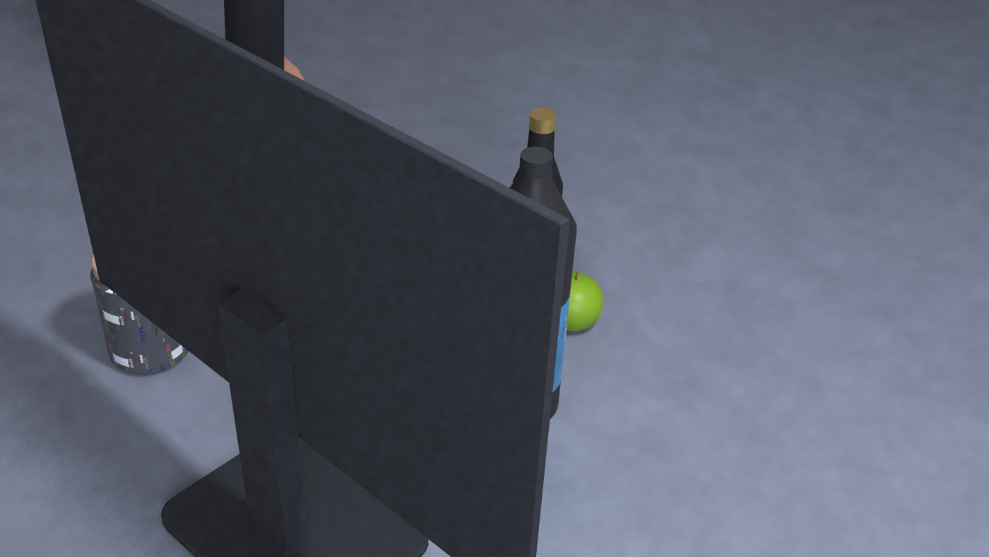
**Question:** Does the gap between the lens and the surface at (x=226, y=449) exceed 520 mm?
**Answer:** Yes

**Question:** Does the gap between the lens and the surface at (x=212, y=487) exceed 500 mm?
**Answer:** Yes

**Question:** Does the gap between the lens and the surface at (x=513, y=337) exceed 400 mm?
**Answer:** Yes

